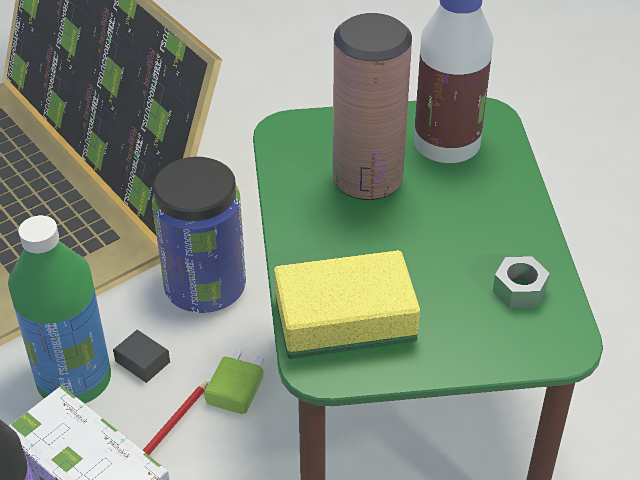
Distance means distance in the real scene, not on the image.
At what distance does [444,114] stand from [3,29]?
30.83 inches

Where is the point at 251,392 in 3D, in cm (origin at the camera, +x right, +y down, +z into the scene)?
(-6.1, 13.5, 102.8)

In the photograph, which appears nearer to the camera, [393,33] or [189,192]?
[393,33]

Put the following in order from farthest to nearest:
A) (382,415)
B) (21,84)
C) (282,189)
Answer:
(21,84) → (382,415) → (282,189)

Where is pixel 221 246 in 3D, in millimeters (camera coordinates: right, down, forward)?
(-89, 6, 1055)

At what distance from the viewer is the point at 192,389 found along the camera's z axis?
41.38 inches

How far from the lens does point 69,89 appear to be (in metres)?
1.24

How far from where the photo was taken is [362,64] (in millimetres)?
771

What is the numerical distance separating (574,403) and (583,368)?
0.30 metres

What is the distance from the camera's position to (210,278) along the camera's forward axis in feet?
3.53

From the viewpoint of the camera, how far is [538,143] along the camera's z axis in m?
1.29

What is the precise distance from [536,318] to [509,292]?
26 mm

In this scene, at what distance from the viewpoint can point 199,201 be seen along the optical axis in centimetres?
102.5

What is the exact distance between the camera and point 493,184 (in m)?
0.87

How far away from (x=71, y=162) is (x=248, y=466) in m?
0.43

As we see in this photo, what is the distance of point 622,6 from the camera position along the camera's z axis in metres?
1.48

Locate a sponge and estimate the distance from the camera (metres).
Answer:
(346,304), 0.746 metres

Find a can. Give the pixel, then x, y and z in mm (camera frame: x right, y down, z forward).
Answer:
(370, 104), at (34, -92, 794)

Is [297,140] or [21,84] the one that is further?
[21,84]
